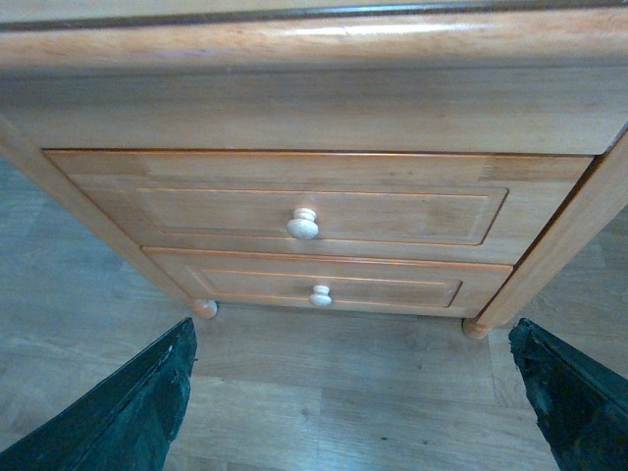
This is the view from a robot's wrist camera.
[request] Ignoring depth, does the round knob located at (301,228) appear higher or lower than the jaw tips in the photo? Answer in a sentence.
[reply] In the photo, the round knob located at (301,228) appears higher than the jaw tips.
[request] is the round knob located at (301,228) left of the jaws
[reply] yes
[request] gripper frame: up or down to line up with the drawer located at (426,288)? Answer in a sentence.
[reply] For pointing at the drawer located at (426,288), the required vertical shift in the tool frame is down.
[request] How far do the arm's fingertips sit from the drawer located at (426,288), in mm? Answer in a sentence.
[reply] Measured at the fingertips, my distance to the drawer located at (426,288) is 324 millimetres.
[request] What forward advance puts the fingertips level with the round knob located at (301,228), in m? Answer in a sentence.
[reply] Projected onto the approach axis, the distance from the fingertips to the round knob located at (301,228) comes to 0.189 metres.
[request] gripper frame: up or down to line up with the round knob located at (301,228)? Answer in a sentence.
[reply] To aim directly at the round knob located at (301,228), the end effector must shift, in its own frame, down.
